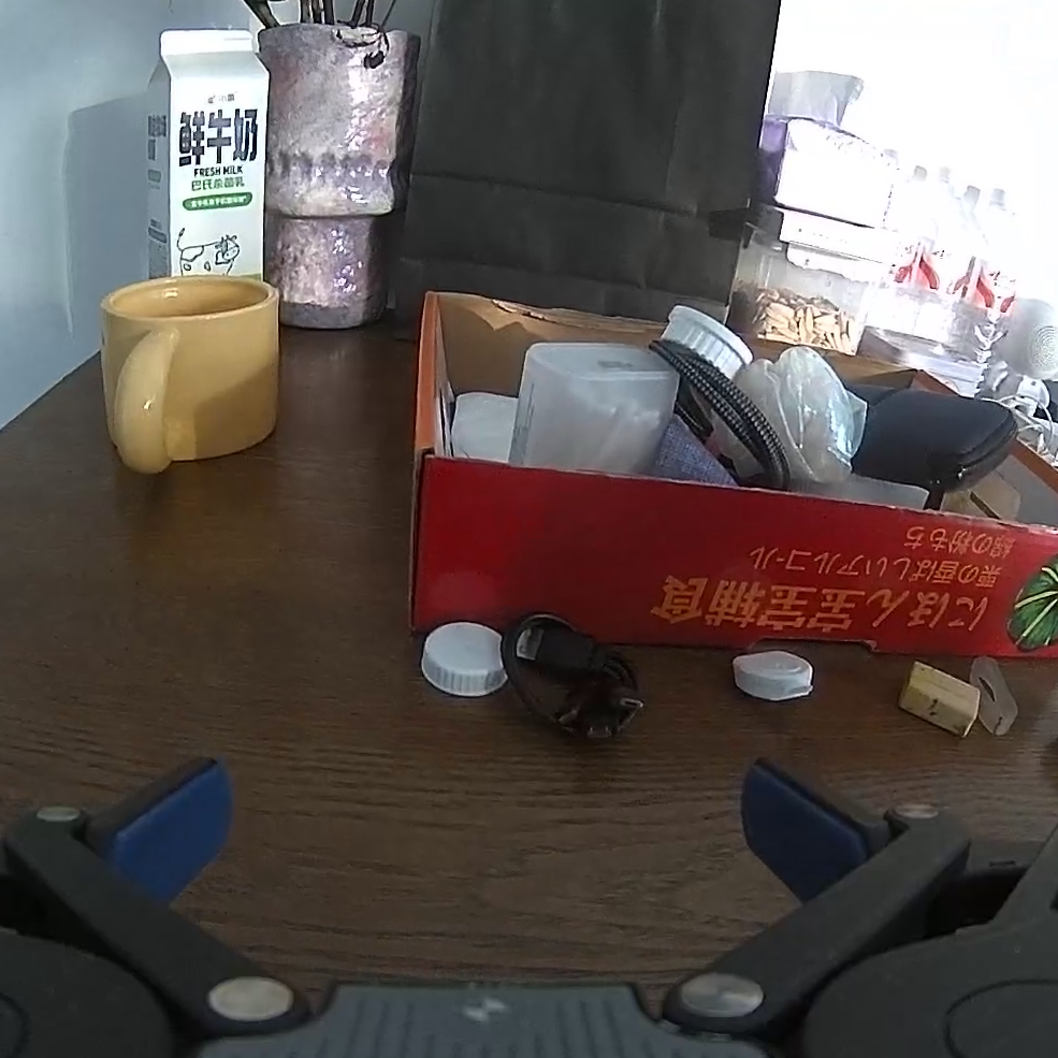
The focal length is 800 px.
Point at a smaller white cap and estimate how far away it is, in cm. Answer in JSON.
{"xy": [460, 657], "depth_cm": 26.6}
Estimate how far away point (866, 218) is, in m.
0.525
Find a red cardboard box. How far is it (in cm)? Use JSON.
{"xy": [639, 561], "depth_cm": 27.3}
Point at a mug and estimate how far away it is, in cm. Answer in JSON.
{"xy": [191, 347], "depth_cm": 35.3}
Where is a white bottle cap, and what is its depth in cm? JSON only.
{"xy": [693, 328], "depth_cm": 32.4}
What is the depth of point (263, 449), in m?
0.408
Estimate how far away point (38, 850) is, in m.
0.078
